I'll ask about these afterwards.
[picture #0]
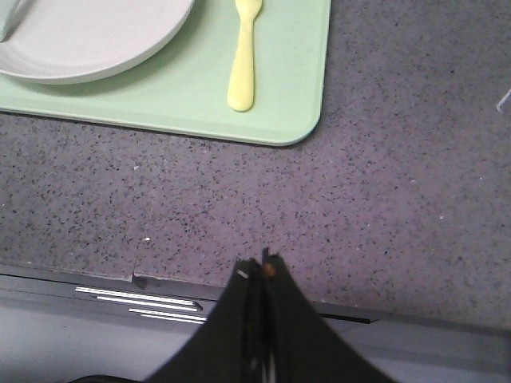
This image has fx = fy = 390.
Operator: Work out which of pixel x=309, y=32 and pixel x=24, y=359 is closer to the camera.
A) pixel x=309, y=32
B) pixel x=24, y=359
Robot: A
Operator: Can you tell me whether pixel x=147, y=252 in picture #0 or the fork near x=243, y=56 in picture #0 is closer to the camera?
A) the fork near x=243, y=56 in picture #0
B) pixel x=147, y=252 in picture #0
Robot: B
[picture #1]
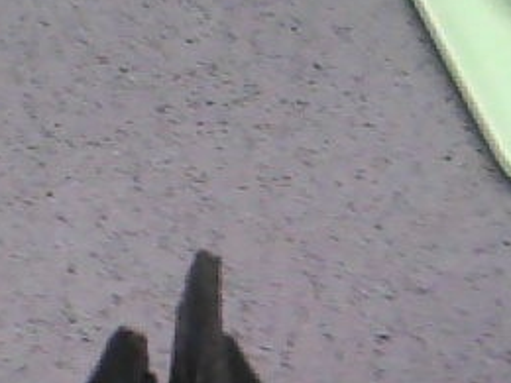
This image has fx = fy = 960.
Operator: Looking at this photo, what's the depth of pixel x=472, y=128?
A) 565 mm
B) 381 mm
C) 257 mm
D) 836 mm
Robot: B
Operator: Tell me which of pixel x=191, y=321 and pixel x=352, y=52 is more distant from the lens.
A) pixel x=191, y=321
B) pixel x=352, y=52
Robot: B
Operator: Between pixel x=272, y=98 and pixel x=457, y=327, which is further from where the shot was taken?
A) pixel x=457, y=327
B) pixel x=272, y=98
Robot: B
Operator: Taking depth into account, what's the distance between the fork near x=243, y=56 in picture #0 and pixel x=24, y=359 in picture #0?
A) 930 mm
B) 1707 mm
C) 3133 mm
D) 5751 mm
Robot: A
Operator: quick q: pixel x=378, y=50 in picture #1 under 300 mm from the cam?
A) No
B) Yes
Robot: A
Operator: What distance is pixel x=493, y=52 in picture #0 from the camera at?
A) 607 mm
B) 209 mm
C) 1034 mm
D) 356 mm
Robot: D
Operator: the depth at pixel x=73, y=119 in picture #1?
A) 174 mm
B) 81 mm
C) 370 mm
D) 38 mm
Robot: C
